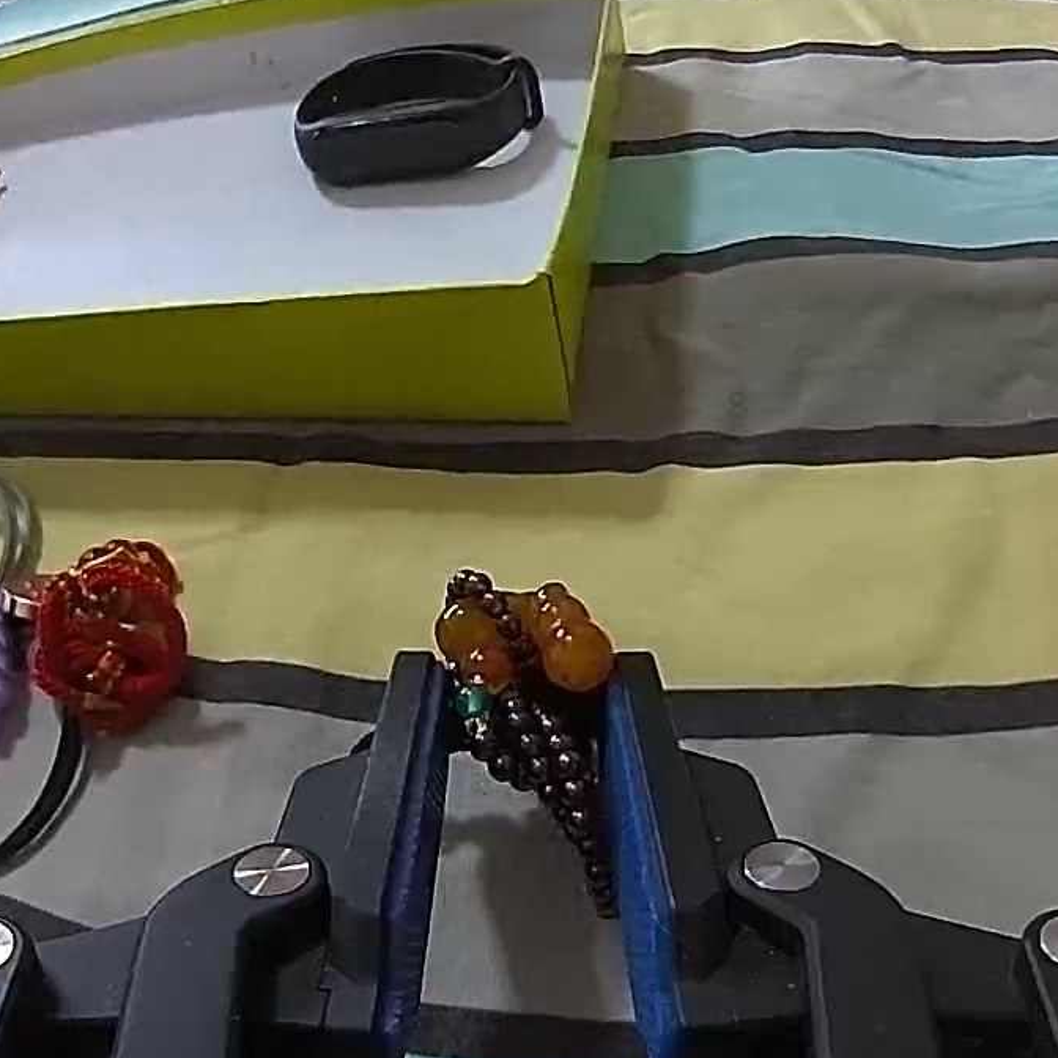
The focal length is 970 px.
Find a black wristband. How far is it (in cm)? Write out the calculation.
Position in the image: (421, 112)
Opposite edges: (295, 130), (540, 95)
Size in the image = sqrt((540 - 295)^2 + (130 - 95)^2) = 247 px
True size: about 6.4 cm
Depth = focal length * true size / size in the image = 970 * 6.4 / 247 = 25.1 cm
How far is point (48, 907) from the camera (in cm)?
13.0
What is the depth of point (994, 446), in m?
0.160
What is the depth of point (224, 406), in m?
0.192
